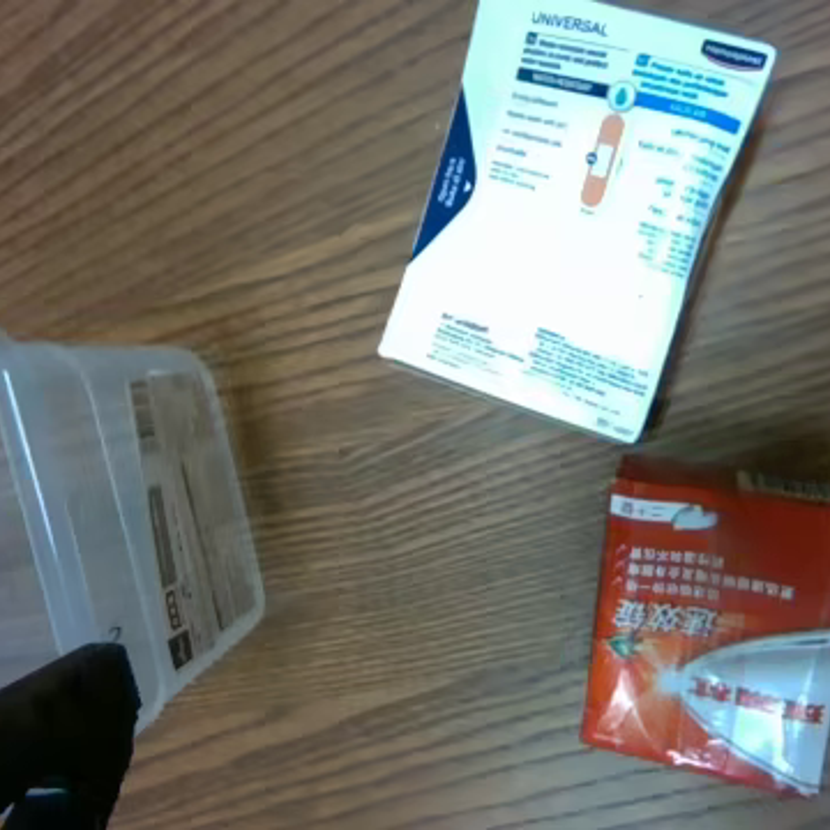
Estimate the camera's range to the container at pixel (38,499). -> 0.169 m
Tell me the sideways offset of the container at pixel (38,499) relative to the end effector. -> Left 0.101 m
